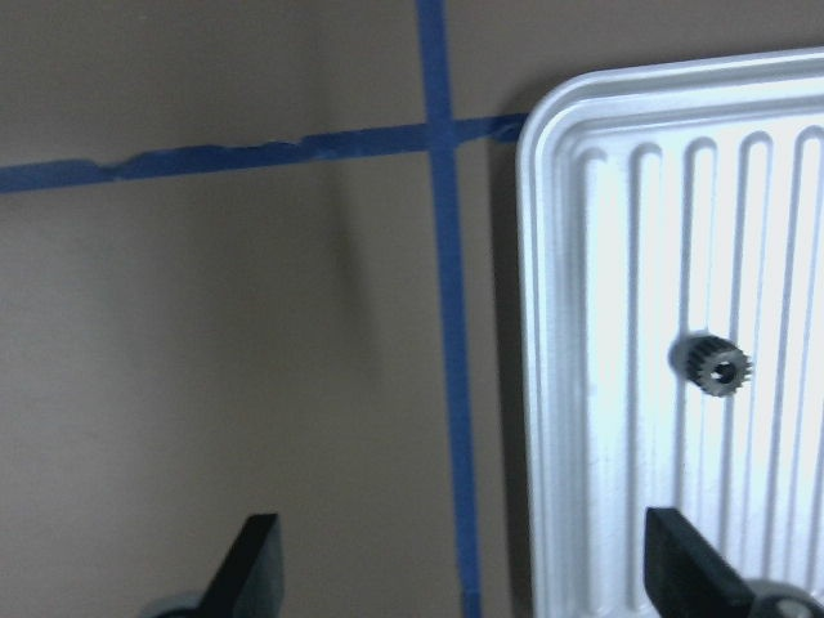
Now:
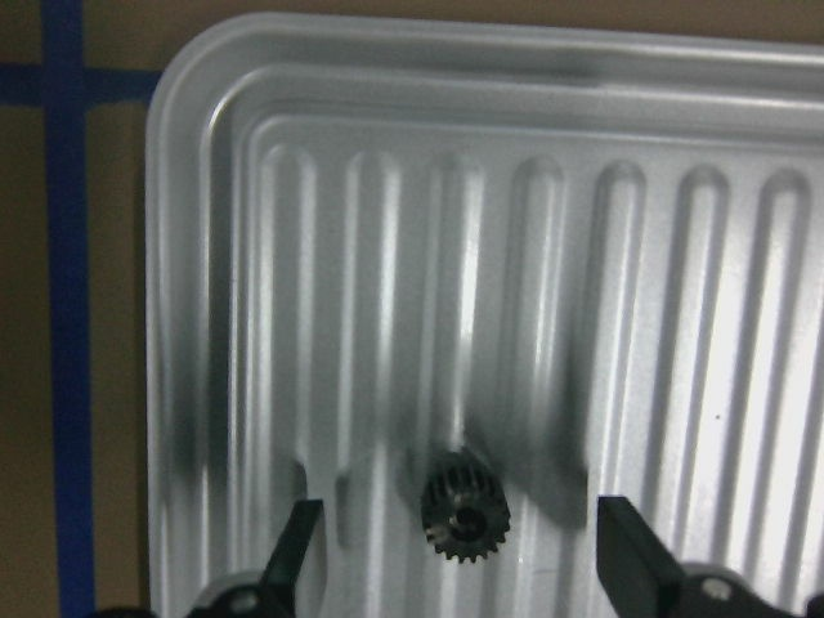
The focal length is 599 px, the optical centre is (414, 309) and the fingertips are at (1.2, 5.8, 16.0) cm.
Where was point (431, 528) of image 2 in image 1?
[700, 378]
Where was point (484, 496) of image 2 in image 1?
[734, 354]
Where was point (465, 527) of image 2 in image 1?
[721, 375]
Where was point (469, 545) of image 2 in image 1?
[725, 385]
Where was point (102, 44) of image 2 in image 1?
[463, 103]
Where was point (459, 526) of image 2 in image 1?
[718, 375]
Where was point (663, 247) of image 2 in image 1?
out of view
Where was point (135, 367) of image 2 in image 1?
[495, 312]
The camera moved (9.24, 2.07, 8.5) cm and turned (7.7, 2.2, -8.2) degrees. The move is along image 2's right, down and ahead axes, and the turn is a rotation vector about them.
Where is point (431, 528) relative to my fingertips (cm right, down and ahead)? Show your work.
Same point in image 1: (700, 378)
Lens distortion: small
Corrected for the turn = (700, 378) rotated by (-7.7, -2.2, 8.2) degrees = (662, 499)
Shift in x = 662 - 431 = 231 px
Pixels from centre = 662 - 414 = 248 px
Depth = (focal length · move right - pixels from centre · move ahead) / shift = (599 · 9.24 - 248 · 8.5) / 231 = (5534.76 - 2108) / 231 = 3426.76 / 231 = 14.8 cm
Right of the camera = (x - centre x) · depth / focal length = (431 - 414) · 14.8 / 599 = 0.4 cm
Down from the camera = (y - centre y) · depth / focal length = (528 - 309) · 14.8 / 599 = 5.4 cm
From the fingertips = (right, down, depth) - fingertips = (0.4, 5.4, 14.8) - (1.2, 5.8, 16.0) = (-0.8, -0.4, -1.2) cm
Between the fingers? yes
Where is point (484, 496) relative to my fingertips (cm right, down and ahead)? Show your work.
Same point in image 1: (734, 354)
Lens distortion: small
Corrected for the turn = (734, 354) rotated by (-7.7, -2.2, 8.2) degrees = (697, 479)
Shift in x = 697 - 484 = 213 px
Pixels from centre = 697 - 414 = 283 px
Depth = (focal length · move right - pixels from centre · move ahead) / shift = (599 · 9.24 - 283 · 8.5) / 213 = (5534.76 - 2405.5) / 213 = 3129.26 / 213 = 14.7 cm
Right of the camera = (x - centre x) · depth / focal length = (484 - 414) · 14.7 / 599 = 1.7 cm
Down from the camera = (y - centre y) · depth / focal length = (496 - 309) · 14.7 / 599 = 4.6 cm
From the fingertips = (right, down, depth) - fingertips = (1.7, 4.6, 14.7) - (1.2, 5.8, 16.0) = (0.5, -1.2, -1.3) cm
Between the fingers? maybe
